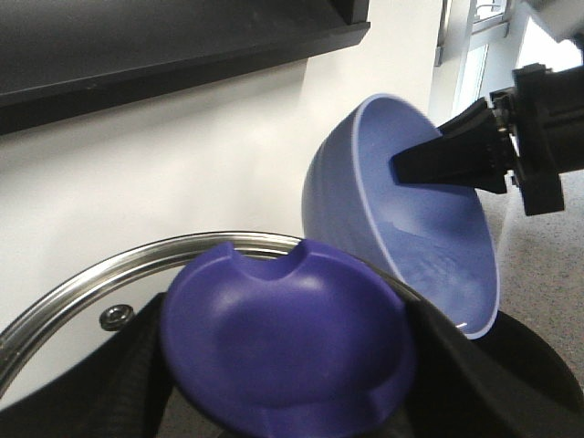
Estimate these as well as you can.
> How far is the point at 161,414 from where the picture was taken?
96mm
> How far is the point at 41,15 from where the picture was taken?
250mm
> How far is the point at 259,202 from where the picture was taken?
529mm
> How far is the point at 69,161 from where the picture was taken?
330mm
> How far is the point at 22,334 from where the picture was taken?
147mm
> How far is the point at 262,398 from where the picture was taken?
86mm
